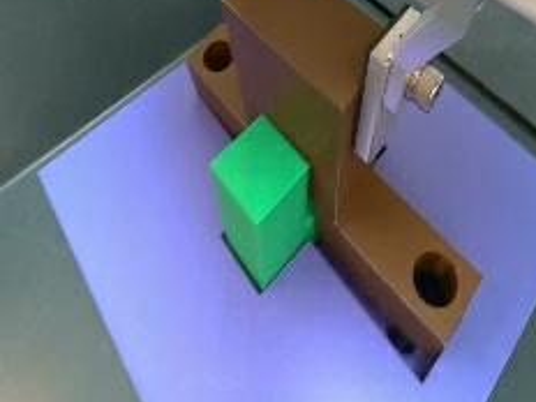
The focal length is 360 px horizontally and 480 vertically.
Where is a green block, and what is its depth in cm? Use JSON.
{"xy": [262, 181], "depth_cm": 14.9}
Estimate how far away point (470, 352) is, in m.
0.172
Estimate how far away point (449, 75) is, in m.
0.328
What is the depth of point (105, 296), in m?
0.180
